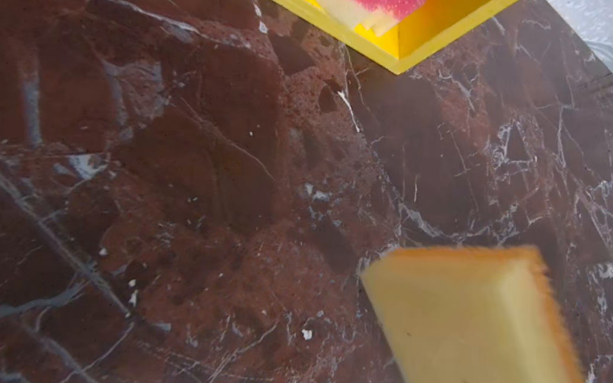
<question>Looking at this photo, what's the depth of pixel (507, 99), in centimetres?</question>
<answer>39.7 cm</answer>
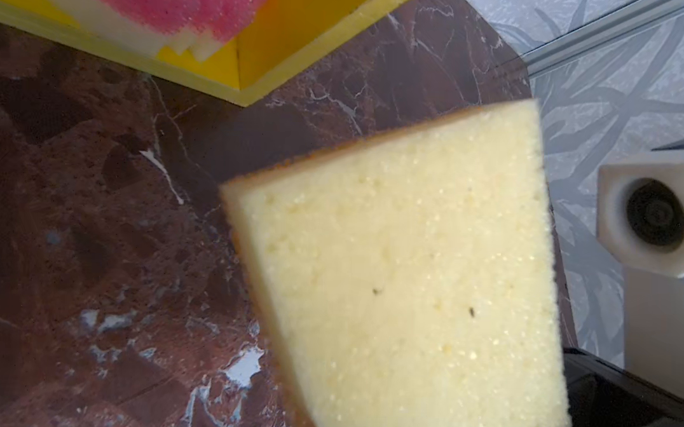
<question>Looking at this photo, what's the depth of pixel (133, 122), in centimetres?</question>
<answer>19.3 cm</answer>
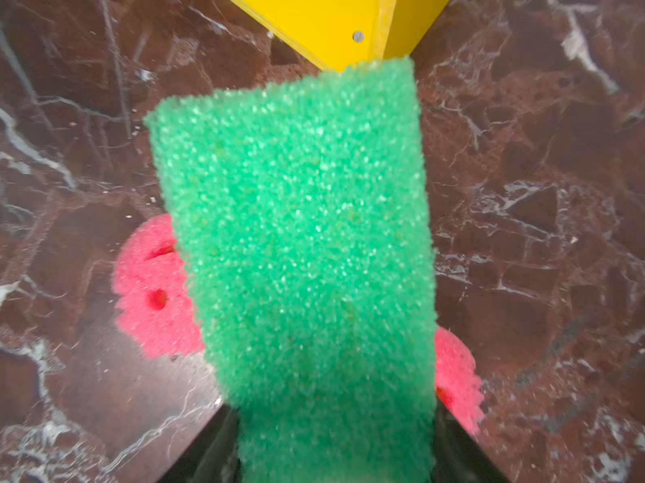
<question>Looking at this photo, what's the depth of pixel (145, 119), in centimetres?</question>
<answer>25.6 cm</answer>
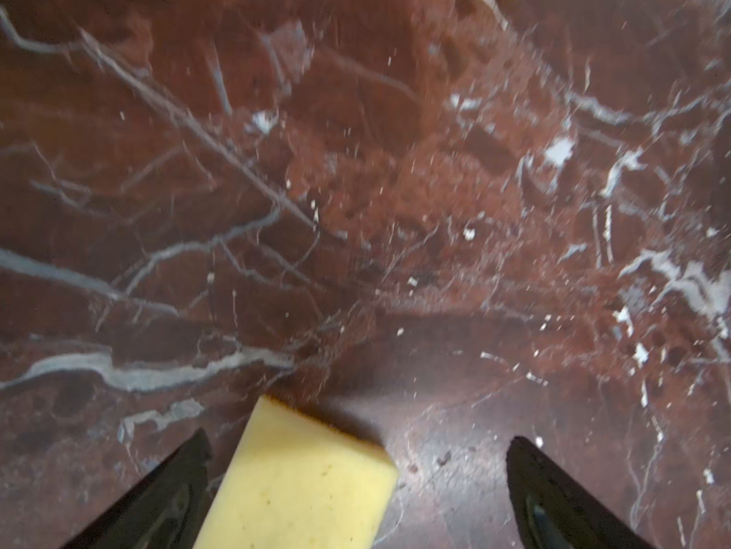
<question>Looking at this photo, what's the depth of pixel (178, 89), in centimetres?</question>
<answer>15.5 cm</answer>
